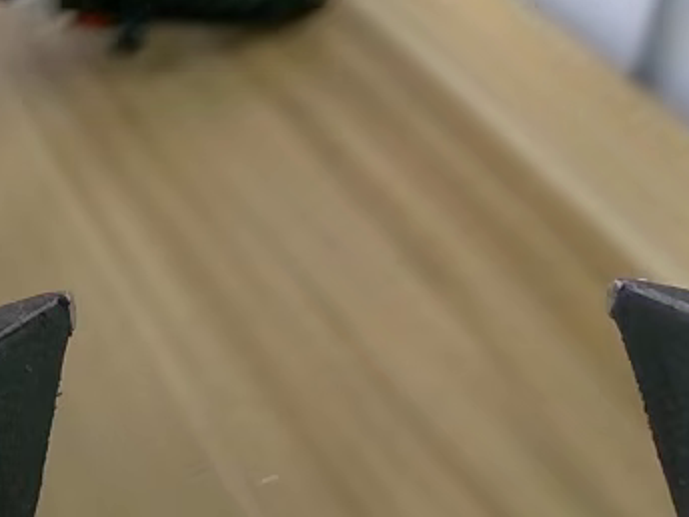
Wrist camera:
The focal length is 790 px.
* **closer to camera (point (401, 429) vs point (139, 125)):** point (401, 429)
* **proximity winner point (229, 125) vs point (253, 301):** point (253, 301)
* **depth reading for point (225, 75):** 291 millimeters
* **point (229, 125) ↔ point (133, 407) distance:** 108 millimeters
